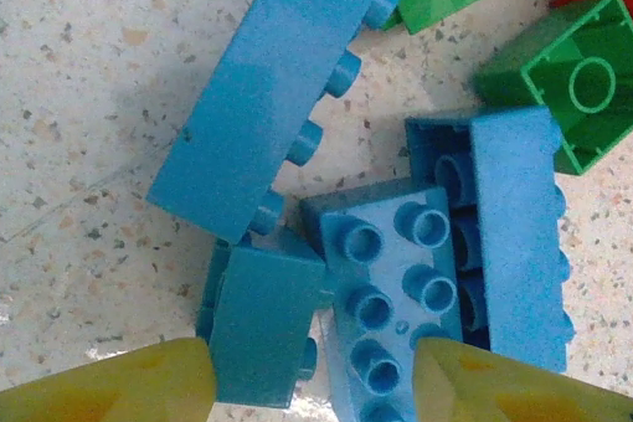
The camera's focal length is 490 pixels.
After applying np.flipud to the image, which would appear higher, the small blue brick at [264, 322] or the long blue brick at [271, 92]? the small blue brick
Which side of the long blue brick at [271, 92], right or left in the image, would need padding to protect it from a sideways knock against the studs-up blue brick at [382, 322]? right
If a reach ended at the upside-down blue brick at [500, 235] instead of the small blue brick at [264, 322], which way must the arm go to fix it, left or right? left
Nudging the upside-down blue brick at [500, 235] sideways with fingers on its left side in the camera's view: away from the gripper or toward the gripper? away from the gripper
